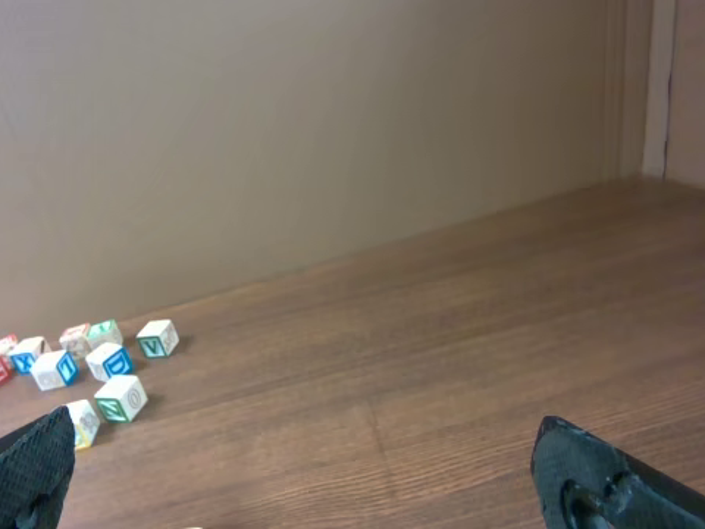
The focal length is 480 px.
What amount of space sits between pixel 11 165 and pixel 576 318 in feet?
2.022

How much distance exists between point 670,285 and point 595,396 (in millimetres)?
167

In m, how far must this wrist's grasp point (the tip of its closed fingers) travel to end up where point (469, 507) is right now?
0.235

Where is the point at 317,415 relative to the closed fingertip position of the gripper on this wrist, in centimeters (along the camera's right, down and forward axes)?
(-1.8, 8.6, 28.5)

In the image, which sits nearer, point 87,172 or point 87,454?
point 87,454

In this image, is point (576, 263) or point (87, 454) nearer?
point (87, 454)

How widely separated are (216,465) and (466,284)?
1.010 feet

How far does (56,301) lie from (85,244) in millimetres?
92

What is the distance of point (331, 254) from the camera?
0.648 metres

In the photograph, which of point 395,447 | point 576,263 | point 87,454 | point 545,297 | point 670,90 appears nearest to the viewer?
point 395,447

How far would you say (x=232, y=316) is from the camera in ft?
1.820

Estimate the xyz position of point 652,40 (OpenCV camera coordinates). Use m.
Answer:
(0.372, -0.279, 0.629)

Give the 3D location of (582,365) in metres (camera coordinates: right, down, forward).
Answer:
(0.173, 0.076, 0.379)

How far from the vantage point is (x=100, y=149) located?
530mm

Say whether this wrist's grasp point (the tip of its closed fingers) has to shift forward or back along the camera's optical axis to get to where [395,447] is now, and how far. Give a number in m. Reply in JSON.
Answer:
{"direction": "forward", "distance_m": 0.243}

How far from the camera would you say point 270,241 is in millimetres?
621

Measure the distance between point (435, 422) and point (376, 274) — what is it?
253 mm

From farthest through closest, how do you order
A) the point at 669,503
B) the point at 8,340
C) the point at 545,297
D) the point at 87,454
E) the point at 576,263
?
the point at 8,340 → the point at 576,263 → the point at 545,297 → the point at 87,454 → the point at 669,503

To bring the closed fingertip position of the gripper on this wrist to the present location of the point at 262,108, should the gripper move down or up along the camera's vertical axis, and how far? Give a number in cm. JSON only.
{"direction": "up", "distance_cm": 22.0}

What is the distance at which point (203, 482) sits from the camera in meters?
0.337

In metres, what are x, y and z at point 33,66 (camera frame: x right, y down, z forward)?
(-0.349, -0.217, 0.483)

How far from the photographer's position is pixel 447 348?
0.426 m

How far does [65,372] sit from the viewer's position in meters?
0.486

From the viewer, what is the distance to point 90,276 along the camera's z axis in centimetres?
58.2

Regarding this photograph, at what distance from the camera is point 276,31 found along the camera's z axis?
530 mm

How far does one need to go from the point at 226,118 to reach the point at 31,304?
0.352 metres

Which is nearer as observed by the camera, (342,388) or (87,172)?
(342,388)
